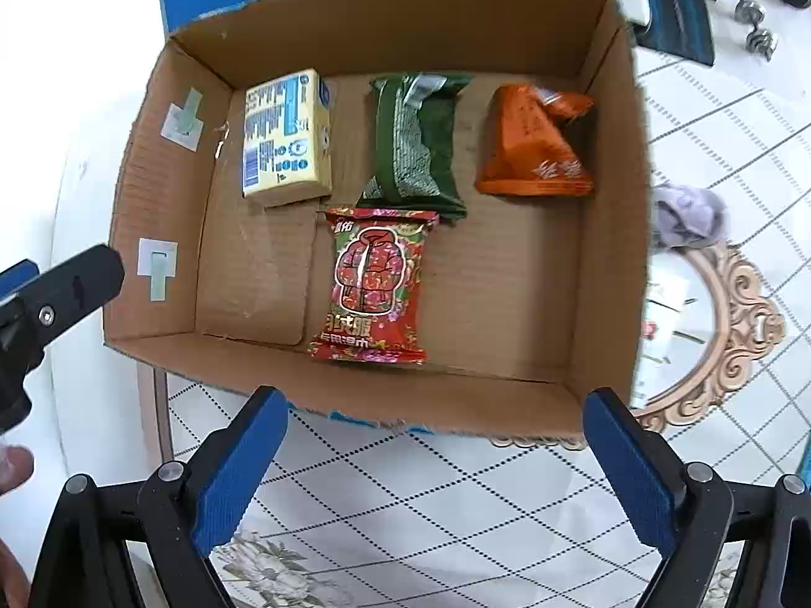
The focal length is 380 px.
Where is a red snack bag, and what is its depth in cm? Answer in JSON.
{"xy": [379, 242], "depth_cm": 25.4}
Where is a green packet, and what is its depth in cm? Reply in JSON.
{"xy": [413, 119], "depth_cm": 23.5}
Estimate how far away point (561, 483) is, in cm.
26.2
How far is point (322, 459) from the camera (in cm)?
28.8
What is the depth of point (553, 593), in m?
0.256
